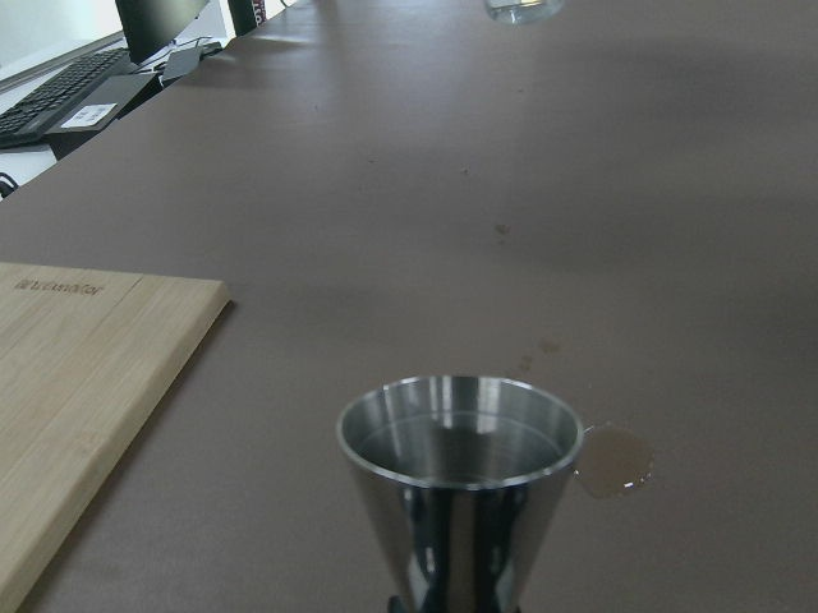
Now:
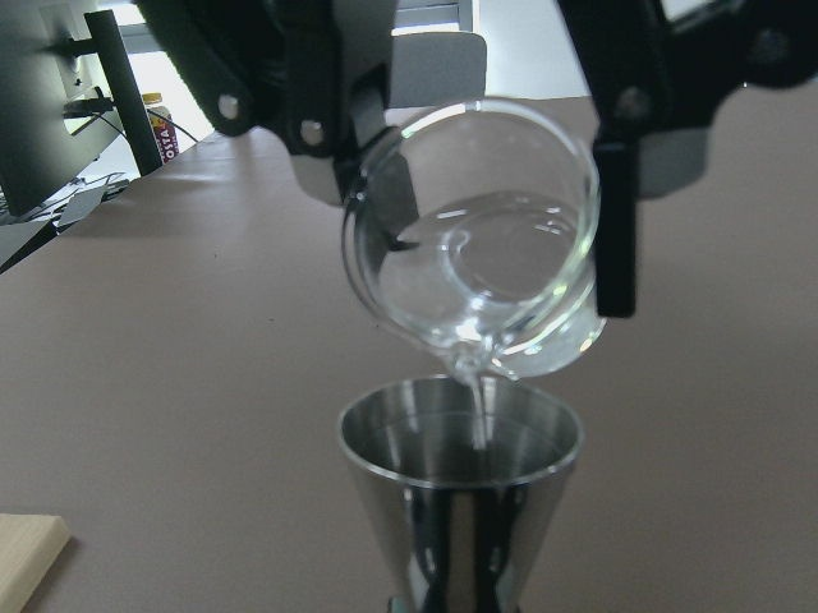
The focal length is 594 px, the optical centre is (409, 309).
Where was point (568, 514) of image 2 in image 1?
[619, 312]
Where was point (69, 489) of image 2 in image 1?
[220, 271]
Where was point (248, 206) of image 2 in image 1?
[342, 67]
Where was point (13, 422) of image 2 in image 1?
[165, 224]
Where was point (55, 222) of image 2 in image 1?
[160, 77]
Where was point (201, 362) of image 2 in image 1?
[313, 190]
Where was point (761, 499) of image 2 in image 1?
[782, 314]
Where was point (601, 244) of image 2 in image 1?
moved
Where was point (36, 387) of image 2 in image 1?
[178, 201]
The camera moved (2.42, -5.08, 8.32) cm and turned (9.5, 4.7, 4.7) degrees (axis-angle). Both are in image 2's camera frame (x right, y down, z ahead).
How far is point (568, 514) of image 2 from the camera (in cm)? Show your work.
Same point in image 1: (619, 312)
Lens distortion: small
Corrected for the turn = (619, 312) rotated by (-9.5, -4.7, -4.7) degrees = (571, 395)
Shift in y = 395 - 514 = -119 px
Pixels from centre = 395 - 309 = 86 px
Depth = (focal length * move down - pixels from centre * move ahead) / shift = (594 * (-5.08) - 86 * 8.32) / (-119) = (-3017.52 - 715.52) / (-119) = -3733.04 / (-119) = 31.4 cm
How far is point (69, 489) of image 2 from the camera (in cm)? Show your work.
Same point in image 1: (220, 271)
Lens distortion: small
Corrected for the turn = (220, 271) rotated by (-9.5, -4.7, -4.7) degrees = (165, 388)
Shift in y = 388 - 489 = -101 px
Pixels from centre = 388 - 309 = 79 px
Depth = (focal length * move down - pixels from centre * move ahead) / shift = (594 * (-5.08) - 79 * 8.32) / (-101) = (-3017.52 - 657.28) / (-101) = -3674.8 / (-101) = 36.4 cm
